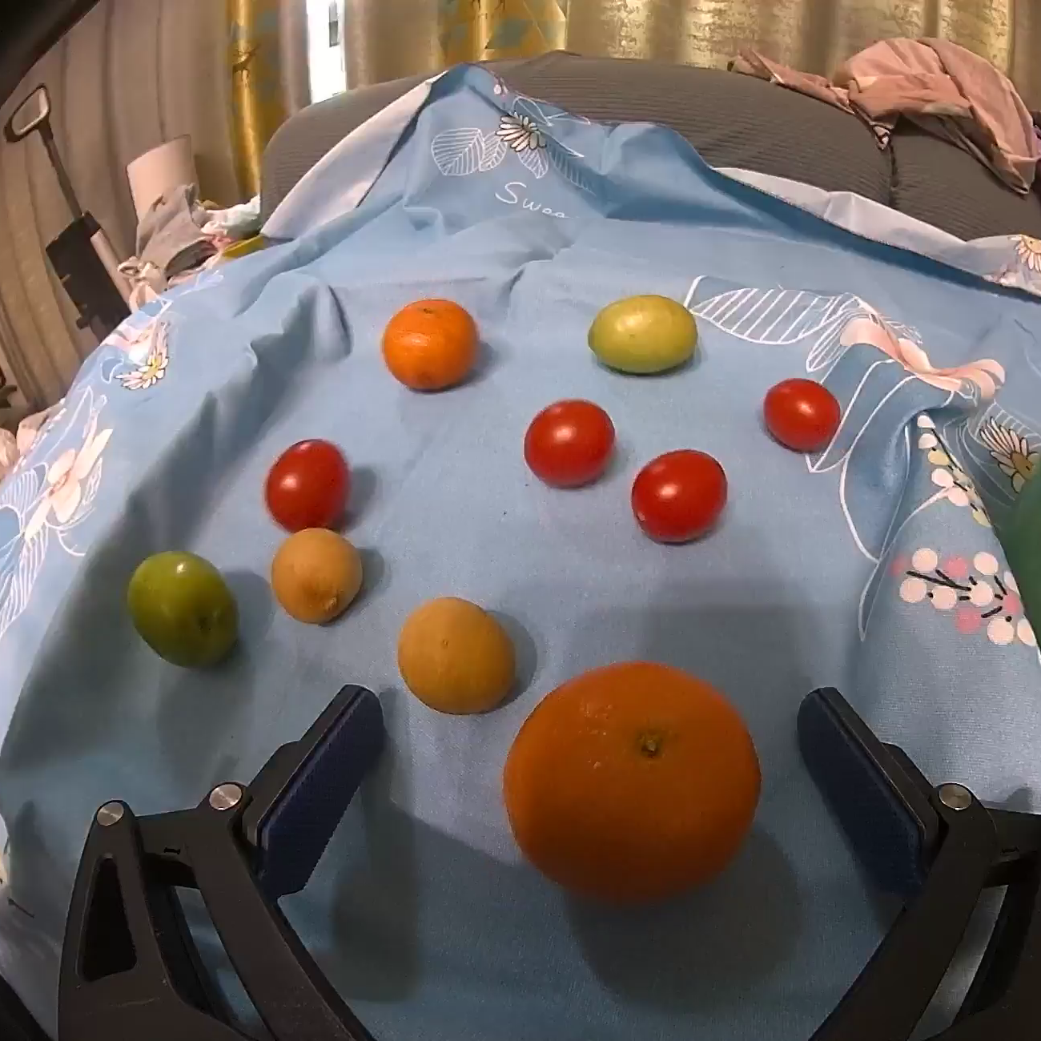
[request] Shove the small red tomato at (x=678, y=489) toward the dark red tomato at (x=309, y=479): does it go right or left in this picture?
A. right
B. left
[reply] B. left
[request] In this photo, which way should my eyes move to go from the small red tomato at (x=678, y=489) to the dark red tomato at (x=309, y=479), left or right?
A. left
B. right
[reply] A. left
